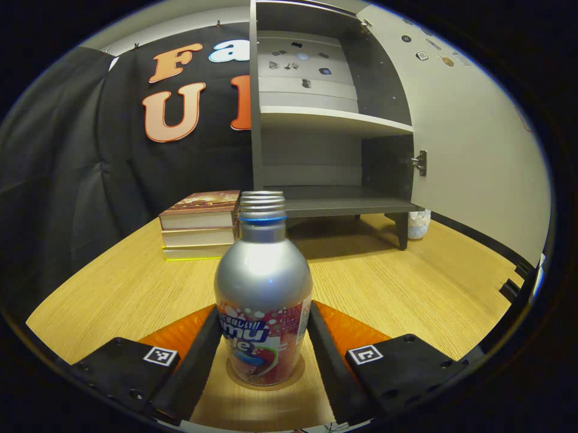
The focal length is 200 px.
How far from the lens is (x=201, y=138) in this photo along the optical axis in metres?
0.716

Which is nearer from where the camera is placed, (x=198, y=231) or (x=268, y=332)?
(x=268, y=332)

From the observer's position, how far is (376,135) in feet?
1.539

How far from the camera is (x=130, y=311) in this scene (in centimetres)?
20.7

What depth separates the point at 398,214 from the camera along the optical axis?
426mm

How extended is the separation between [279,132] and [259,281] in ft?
1.776

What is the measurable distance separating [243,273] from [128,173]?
1.044 metres

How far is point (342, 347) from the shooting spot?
0.077m

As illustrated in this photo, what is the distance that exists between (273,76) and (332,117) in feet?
1.365

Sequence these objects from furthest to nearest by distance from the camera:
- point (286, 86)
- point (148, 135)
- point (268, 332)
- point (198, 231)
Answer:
point (148, 135) > point (286, 86) > point (198, 231) > point (268, 332)

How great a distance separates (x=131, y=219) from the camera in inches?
29.52

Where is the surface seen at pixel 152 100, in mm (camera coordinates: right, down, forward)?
(-645, -667, 602)

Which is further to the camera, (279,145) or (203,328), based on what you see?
(279,145)

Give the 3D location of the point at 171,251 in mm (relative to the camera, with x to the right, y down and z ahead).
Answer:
(-281, 95, 402)

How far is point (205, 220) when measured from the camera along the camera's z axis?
0.413 metres

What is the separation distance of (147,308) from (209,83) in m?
0.972

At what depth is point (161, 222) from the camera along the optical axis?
0.387 meters
